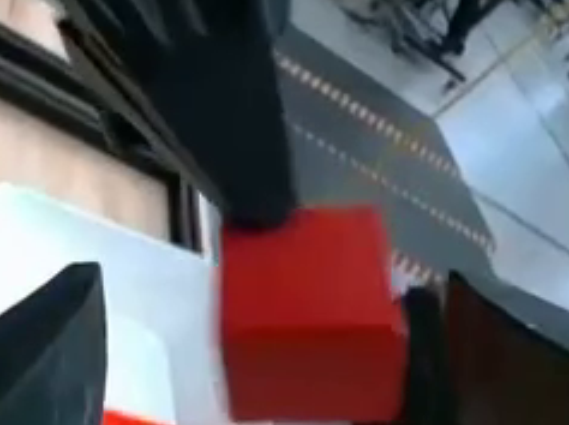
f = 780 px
Not the length, the width: how wide is the red block near <313, 330>?
(A) 1.2 in
(B) 2.0 in
A
How far is the red block near <313, 330> from where the picture was taken?
(A) 3.5 in
(B) 5.2 in
(C) 7.8 in
(D) 2.3 in
B
